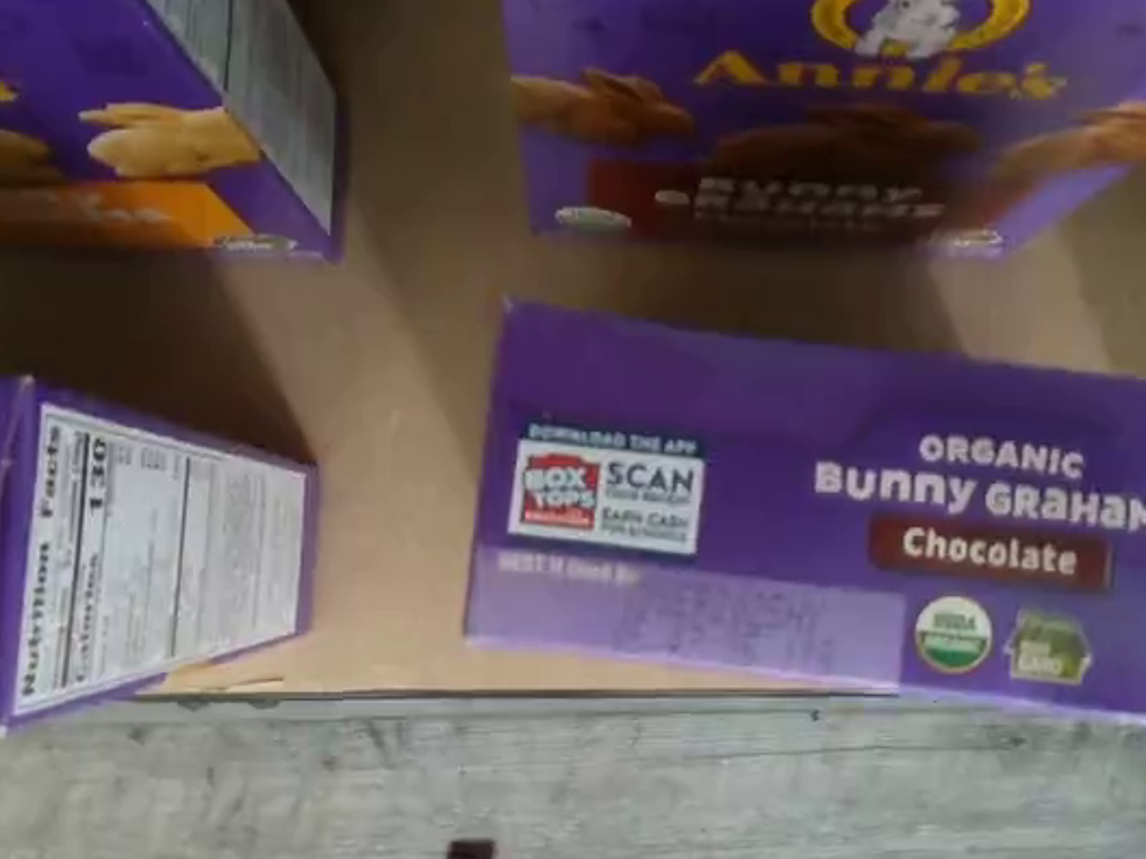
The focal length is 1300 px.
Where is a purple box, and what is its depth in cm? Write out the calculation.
Position in the image: (87, 545)
Endpoints: (104, 406), (104, 695)
Span in pixels = 695 - 406 = 289 px
Physical span ≈ 4.5 cm
Distance = focal length · physical span / span in pixels = 1300 · 4.5 / 289 = 20.2 cm
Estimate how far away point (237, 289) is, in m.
0.376
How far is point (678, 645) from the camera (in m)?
0.170
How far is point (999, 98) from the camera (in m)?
0.255
